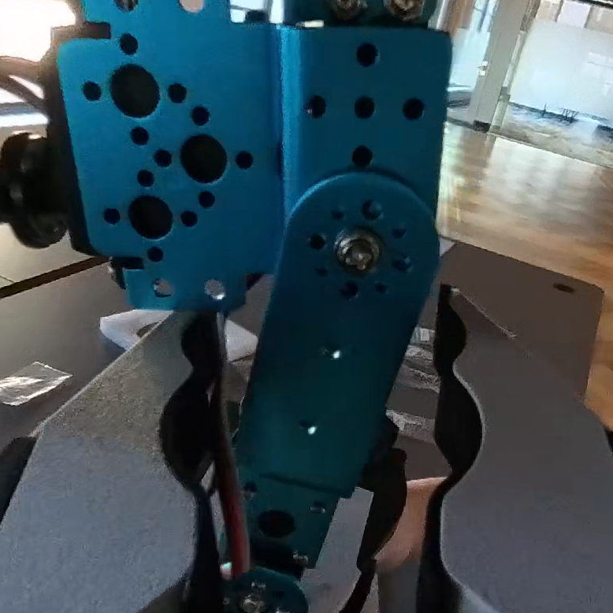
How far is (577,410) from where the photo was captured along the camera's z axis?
0.308ft

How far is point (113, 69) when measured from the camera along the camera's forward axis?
10.7 cm

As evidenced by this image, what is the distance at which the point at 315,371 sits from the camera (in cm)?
11.8

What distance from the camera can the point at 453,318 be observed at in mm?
118

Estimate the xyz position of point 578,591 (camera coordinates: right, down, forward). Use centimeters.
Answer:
(3.0, 3.2, 6.7)

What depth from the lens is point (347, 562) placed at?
228 millimetres

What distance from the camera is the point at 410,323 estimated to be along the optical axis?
11.0 cm

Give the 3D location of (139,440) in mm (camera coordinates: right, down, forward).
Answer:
(-24, 20, 92)

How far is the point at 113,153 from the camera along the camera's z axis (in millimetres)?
112

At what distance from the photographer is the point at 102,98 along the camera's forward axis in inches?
4.29

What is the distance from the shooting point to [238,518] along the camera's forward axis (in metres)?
0.134

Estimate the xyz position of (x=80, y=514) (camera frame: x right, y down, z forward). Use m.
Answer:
(-0.028, 0.027, 0.079)
